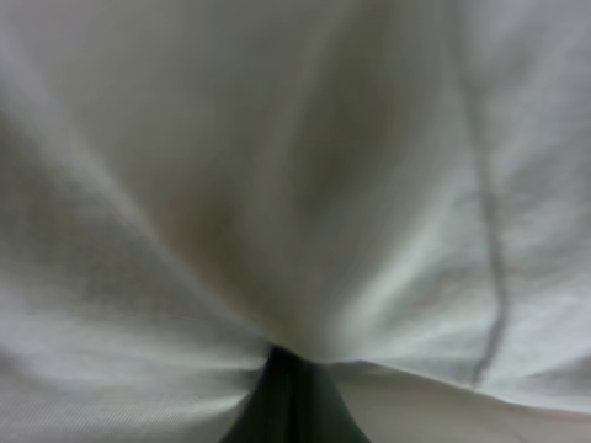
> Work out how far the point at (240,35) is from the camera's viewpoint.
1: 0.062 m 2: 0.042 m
1
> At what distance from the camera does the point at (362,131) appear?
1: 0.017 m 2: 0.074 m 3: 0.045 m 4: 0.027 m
2
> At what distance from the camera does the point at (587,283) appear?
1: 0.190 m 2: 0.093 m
2
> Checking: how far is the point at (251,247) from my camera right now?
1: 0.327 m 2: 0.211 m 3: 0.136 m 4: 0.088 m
4
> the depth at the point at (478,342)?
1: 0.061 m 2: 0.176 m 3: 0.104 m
3
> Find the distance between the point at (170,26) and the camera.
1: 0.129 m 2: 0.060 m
2
